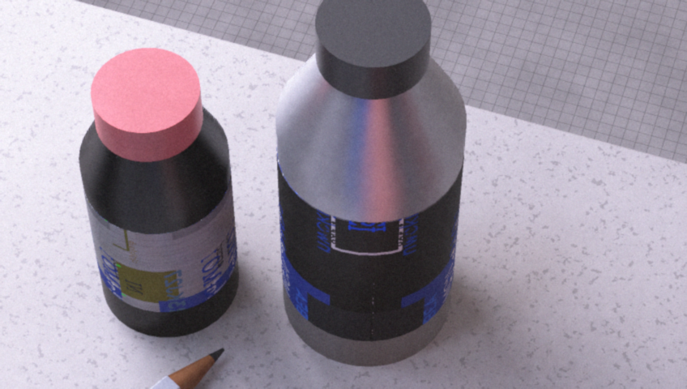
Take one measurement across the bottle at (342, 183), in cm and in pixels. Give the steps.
Actual size ≈ 5.1 cm
Endpoints: (278, 183), (461, 183)
Size in the image = 461 - 278 = 183 px
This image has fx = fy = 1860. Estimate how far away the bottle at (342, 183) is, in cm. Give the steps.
Depth = focal length × actual size / size in the image = 1860 × 5.1 / 183 = 51.8 cm
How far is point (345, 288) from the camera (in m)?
0.53
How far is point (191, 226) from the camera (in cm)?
52.9
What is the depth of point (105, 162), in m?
0.52
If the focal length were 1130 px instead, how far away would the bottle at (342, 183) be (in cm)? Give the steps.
Depth = focal length × actual size / size in the image = 1130 × 5.1 / 183 = 31.5 cm
